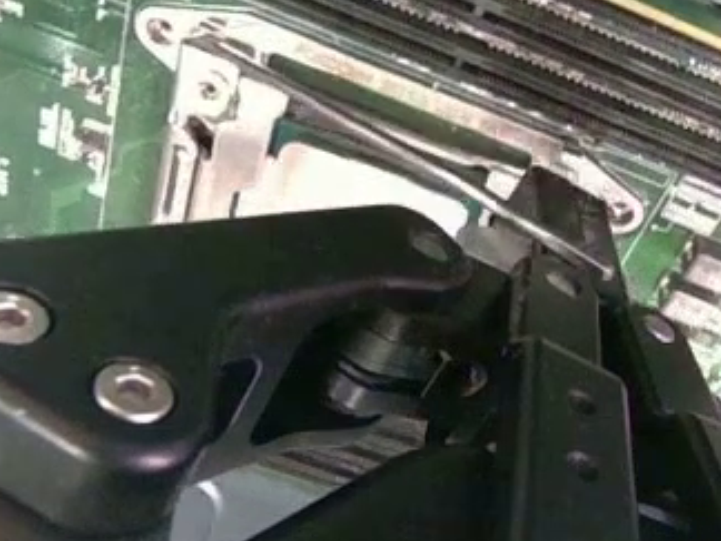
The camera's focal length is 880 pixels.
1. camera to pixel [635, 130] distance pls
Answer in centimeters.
15.6 centimeters.
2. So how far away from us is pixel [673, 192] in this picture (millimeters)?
168 millimeters.
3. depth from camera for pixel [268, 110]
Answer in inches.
6.7 inches.
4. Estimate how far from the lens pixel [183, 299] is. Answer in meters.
0.086 meters.
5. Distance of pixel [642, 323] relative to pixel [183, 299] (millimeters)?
70 millimeters.
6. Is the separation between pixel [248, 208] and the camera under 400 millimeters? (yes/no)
Yes.
